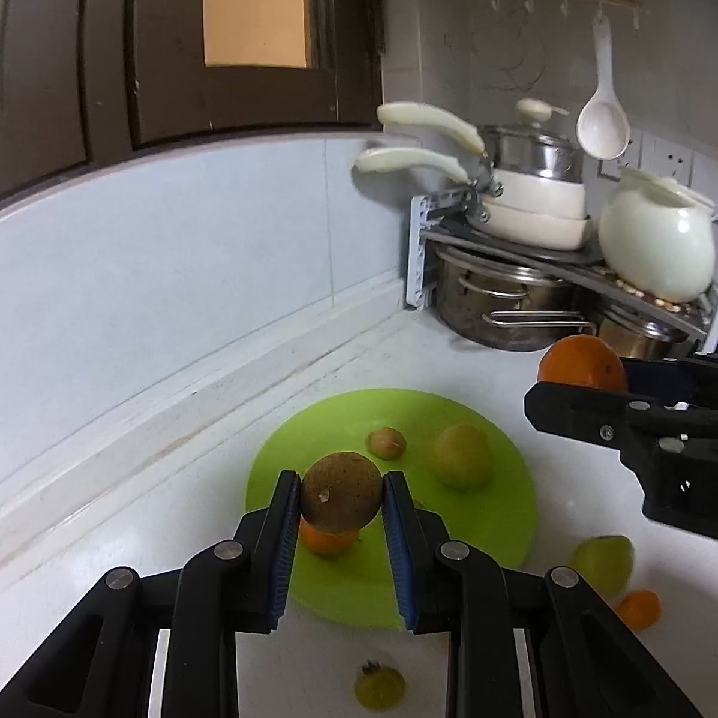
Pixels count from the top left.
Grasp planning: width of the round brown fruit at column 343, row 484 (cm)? 2.5
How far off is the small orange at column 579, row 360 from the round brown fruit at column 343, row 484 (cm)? 9.4
